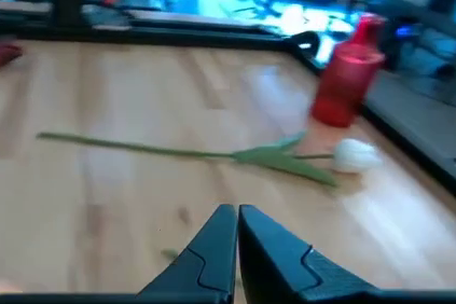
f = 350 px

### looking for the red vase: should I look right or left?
Right.

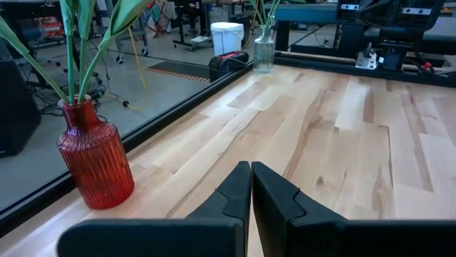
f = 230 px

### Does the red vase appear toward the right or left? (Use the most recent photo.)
Left.

